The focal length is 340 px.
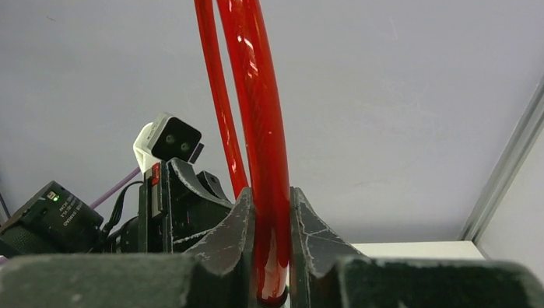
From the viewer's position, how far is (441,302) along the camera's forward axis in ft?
0.10

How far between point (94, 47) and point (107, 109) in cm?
10.3

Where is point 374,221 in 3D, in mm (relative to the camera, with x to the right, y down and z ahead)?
(238, 155, 771)

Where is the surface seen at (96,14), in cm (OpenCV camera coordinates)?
(-25.5, -20.3, 49.1)

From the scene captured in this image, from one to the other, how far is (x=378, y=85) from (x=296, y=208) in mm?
529

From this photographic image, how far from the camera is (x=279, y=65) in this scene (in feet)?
1.82

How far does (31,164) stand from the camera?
0.62 m

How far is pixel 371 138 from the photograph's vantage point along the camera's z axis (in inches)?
25.51

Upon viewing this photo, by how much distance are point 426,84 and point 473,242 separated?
453mm

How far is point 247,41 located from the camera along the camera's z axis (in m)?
0.09

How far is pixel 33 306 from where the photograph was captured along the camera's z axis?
32mm

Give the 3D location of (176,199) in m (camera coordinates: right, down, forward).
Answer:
(-0.075, 0.036, 0.265)

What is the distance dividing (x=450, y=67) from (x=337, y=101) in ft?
0.67

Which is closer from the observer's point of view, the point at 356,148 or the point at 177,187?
the point at 177,187

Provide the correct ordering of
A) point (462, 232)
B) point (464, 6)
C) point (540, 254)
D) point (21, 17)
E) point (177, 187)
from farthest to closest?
point (462, 232)
point (540, 254)
point (464, 6)
point (21, 17)
point (177, 187)

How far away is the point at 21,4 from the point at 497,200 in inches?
37.41

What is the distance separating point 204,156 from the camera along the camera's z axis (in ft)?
2.08

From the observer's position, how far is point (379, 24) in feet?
1.75

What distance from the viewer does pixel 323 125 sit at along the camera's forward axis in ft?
2.05

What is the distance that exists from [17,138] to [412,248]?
816mm

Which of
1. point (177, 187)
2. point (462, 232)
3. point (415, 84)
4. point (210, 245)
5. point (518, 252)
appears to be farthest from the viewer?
point (462, 232)

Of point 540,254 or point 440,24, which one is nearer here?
point 440,24

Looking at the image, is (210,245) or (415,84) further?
(415,84)
